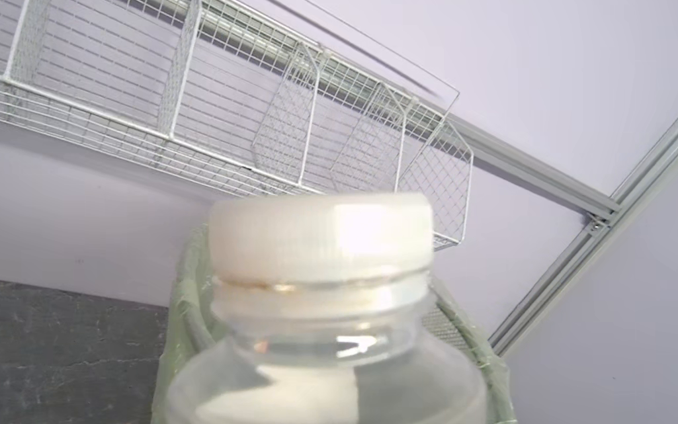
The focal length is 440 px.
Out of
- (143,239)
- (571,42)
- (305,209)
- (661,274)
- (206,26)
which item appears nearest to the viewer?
(305,209)

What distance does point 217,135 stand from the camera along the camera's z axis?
0.543 metres

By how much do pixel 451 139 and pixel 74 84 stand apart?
1.483 feet

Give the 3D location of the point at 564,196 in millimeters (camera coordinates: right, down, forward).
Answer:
(364, -20, 739)

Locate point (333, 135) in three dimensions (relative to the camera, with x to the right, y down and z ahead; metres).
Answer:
(-0.008, -0.090, 0.587)

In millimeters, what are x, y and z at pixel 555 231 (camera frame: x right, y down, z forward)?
(390, 37, 822)

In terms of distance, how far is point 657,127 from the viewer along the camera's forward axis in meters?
0.755

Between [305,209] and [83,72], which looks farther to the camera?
[83,72]

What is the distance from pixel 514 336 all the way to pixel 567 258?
0.179 m

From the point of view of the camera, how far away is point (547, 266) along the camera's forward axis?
86.9cm

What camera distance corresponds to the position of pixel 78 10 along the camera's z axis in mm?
434

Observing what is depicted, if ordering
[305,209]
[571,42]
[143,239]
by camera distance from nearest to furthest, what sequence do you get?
[305,209] < [143,239] < [571,42]

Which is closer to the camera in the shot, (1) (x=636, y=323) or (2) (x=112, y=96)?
(2) (x=112, y=96)

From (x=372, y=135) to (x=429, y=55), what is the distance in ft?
0.373

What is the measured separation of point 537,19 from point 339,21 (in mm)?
260

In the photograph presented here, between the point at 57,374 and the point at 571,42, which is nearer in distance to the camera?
the point at 57,374

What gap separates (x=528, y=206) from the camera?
76.8 cm

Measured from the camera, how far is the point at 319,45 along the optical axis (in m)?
0.503

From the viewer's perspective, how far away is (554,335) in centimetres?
85.8

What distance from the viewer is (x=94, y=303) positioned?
0.575 metres

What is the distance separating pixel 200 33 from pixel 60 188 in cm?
23.8

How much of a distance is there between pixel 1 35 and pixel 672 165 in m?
0.937

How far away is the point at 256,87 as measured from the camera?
1.727ft
